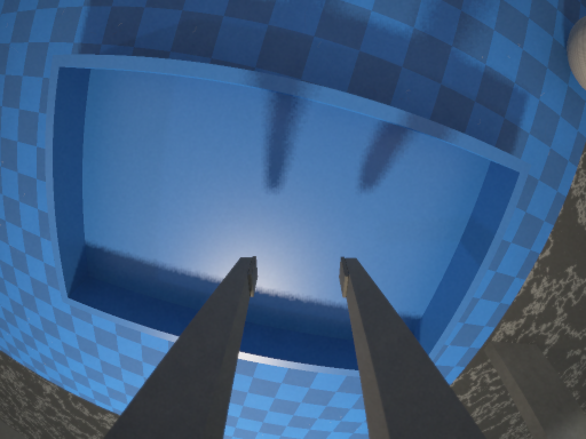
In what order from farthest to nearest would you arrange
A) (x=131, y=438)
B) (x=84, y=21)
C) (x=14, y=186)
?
(x=14, y=186) > (x=84, y=21) > (x=131, y=438)

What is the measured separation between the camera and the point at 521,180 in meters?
0.127

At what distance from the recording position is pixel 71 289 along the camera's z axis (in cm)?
16.6

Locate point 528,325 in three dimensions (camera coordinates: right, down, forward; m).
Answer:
(1.180, 0.531, 1.139)

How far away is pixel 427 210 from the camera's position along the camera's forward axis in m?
0.165

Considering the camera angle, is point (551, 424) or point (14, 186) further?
point (551, 424)

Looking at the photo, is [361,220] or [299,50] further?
[361,220]

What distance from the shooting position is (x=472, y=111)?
0.145m

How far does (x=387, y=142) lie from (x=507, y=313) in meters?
1.415

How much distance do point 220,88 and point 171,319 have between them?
0.143m

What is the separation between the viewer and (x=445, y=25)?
0.419ft

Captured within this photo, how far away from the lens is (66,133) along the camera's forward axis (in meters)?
0.133

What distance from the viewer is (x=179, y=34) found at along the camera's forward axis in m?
0.134

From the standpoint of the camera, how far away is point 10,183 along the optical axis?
0.541ft

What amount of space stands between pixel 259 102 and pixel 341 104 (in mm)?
47

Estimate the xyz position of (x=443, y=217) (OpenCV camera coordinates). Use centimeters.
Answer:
(9.0, -0.1, 16.7)

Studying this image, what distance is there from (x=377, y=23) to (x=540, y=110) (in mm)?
120

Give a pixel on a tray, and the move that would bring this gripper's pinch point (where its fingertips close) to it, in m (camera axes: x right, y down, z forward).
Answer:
[268,193], offset (-0.016, -0.037, 0.019)
